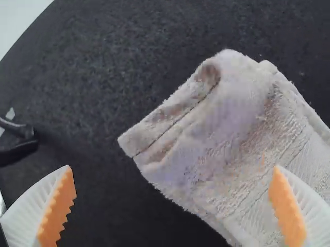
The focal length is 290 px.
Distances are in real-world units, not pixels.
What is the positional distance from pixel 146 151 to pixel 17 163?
0.19 metres

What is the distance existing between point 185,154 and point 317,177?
0.09 m

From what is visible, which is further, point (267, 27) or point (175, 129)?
point (267, 27)

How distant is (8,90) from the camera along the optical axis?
1.024ft

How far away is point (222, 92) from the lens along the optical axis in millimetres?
163

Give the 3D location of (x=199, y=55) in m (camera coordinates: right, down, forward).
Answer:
(0.025, -0.061, 0.226)

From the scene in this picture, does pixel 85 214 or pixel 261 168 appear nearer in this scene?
pixel 261 168

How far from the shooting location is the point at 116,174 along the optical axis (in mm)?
229

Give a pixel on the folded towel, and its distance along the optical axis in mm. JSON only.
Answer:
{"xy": [222, 139], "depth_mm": 168}

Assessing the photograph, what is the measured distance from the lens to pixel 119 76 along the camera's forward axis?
250 mm

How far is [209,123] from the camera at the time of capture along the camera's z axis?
164mm

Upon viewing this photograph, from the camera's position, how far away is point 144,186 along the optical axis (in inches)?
8.58

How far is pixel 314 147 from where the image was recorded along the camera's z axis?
0.17 metres

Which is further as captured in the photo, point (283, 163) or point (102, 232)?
point (102, 232)

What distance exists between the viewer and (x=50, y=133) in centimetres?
26.7

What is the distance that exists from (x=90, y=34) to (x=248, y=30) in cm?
16.3

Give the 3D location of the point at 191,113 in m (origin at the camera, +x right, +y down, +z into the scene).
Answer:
(0.014, -0.010, 0.166)

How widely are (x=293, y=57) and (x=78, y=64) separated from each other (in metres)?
0.20
